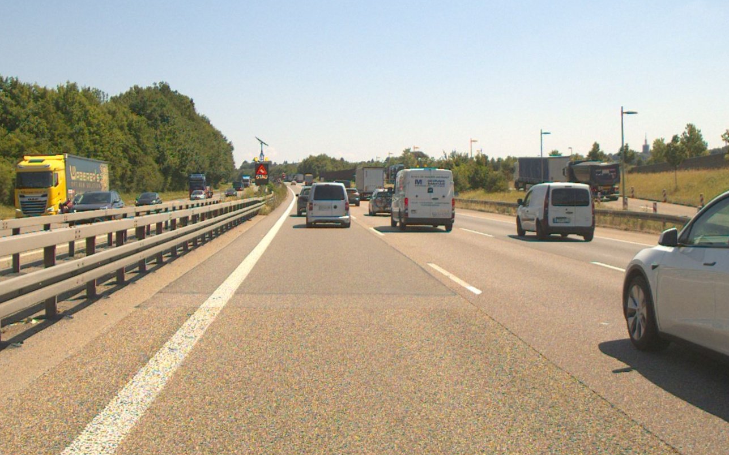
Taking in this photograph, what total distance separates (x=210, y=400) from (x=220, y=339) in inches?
105

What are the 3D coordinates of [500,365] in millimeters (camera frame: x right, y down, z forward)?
(1210, 1176, 8268)

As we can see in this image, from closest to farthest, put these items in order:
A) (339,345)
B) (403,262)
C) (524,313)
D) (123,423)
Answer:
(123,423), (339,345), (524,313), (403,262)

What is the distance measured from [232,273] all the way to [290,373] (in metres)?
9.17

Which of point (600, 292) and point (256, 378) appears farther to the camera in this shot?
point (600, 292)

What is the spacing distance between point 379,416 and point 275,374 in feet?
5.53

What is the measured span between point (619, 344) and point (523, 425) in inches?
139

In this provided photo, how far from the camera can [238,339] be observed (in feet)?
31.2

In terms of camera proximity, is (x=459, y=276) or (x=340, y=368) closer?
(x=340, y=368)

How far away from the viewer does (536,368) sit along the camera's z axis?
8.10 metres

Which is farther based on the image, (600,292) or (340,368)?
(600,292)

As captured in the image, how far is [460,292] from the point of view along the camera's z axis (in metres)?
14.0

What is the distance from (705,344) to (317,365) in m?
3.32

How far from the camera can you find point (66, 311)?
11.3 meters

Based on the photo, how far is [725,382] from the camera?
25.0ft

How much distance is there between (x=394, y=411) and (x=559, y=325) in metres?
4.66

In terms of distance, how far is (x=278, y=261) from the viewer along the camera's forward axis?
19490 millimetres

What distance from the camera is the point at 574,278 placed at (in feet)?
54.2

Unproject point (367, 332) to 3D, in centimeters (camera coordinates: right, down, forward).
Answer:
(3, 109, 1007)

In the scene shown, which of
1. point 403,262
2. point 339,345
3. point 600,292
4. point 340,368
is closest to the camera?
point 340,368

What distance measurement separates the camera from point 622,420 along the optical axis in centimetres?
632

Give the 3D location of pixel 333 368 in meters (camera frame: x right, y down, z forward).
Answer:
(-0.27, 1.17, 8.00)

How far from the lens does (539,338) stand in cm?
975
